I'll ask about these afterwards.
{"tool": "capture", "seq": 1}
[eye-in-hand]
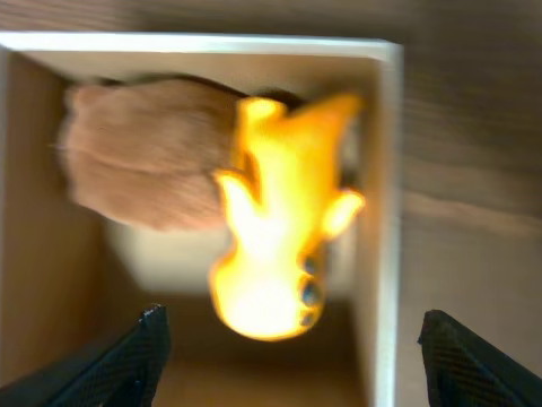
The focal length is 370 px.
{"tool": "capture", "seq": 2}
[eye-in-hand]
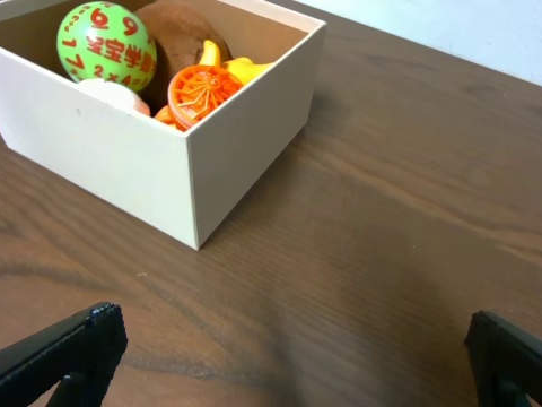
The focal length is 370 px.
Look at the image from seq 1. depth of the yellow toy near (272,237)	197 millimeters
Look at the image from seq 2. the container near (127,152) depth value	218 millimeters
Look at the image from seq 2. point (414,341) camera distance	226 millimeters
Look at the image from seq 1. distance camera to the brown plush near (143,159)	193 millimeters
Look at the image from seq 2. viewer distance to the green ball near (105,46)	255 millimeters
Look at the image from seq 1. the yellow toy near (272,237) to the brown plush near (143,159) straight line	78 millimeters
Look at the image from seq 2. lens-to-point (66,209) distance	270 millimeters
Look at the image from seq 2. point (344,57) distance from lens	475 millimeters
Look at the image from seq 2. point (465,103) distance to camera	431 millimeters
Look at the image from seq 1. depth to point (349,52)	170 millimeters
